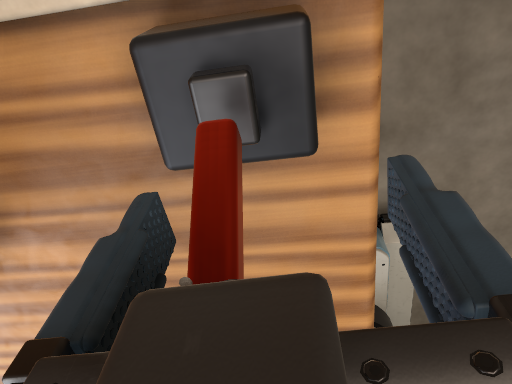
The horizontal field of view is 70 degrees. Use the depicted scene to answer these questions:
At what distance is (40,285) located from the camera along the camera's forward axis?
446mm

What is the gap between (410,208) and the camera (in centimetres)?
11.5

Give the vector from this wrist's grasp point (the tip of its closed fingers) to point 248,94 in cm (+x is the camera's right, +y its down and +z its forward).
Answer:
(-1.2, -6.5, 7.1)

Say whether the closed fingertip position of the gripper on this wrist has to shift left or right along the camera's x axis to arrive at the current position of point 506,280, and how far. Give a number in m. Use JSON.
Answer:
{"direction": "right", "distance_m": 0.050}

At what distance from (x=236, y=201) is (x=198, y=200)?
1.9 cm

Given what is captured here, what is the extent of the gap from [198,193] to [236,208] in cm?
2.1

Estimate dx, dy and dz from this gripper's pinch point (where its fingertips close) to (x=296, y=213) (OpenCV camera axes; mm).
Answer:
(34, 17, 213)

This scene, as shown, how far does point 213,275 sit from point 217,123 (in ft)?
0.277

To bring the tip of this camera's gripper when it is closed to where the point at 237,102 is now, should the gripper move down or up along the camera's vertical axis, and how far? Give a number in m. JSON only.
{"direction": "up", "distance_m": 0.061}

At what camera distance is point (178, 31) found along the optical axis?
9.22 inches

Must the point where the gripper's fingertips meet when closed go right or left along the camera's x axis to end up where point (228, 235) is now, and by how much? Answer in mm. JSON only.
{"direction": "left", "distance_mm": 20}

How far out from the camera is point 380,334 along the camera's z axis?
0.068 metres

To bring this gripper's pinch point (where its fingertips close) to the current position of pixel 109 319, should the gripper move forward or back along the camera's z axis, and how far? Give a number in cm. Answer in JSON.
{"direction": "back", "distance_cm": 5.5}

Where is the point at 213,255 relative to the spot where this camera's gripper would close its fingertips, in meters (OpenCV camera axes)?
(-0.026, 0.024, 0.007)

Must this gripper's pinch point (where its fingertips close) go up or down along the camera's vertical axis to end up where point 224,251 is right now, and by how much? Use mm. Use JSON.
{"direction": "down", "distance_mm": 22}

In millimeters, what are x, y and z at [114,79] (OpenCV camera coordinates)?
(-119, -94, 308)

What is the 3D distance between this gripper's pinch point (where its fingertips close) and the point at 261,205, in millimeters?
210

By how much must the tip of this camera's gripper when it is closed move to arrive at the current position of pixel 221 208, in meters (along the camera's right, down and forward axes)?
(-0.024, 0.003, 0.018)

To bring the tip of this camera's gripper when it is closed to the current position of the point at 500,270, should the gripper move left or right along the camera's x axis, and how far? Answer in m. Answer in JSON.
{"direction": "right", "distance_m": 0.050}

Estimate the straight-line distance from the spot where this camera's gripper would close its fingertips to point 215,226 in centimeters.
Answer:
3.2
